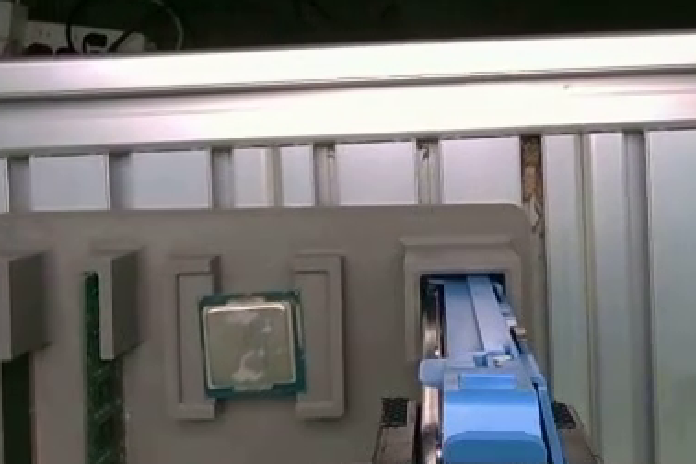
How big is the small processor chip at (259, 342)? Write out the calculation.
Actual size ≈ 3.5 cm
Edges: (203, 347), (300, 340)
Apparent size = sqrt((300 - 203)^2 + (347 - 340)^2) = 97 px
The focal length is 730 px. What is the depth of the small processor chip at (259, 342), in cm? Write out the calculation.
Depth = focal length * actual size / apparent size = 730 * 3.5 / 97 = 26.3 cm
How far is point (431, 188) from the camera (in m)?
0.282
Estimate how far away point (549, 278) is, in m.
0.283
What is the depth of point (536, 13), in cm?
110.2
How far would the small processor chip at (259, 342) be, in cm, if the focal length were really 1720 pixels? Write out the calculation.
Depth = focal length * actual size / apparent size = 1720 * 3.5 / 97 = 62.1 cm
